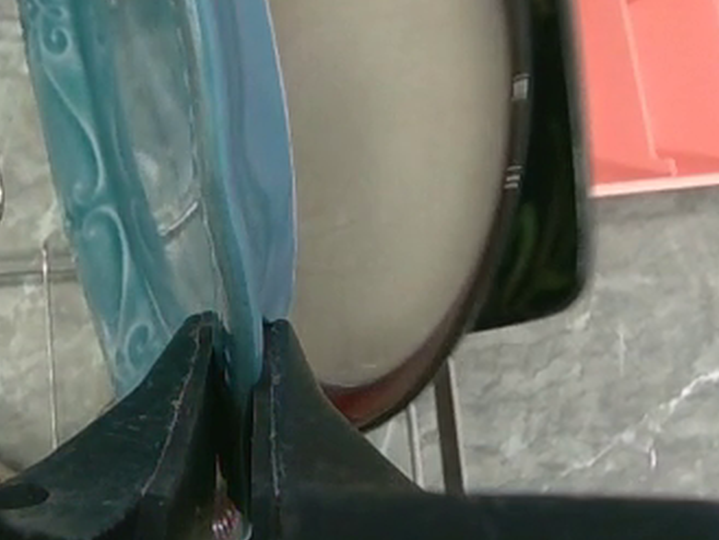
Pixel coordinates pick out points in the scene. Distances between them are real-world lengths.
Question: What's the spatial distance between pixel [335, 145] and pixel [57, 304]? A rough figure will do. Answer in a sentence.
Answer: In the real scene, pixel [335, 145] and pixel [57, 304] are separated by 6 inches, point to point.

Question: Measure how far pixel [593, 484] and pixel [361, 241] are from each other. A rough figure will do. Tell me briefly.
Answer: The 3D distance between pixel [593, 484] and pixel [361, 241] comes to 10 inches.

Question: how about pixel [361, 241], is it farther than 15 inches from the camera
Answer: No

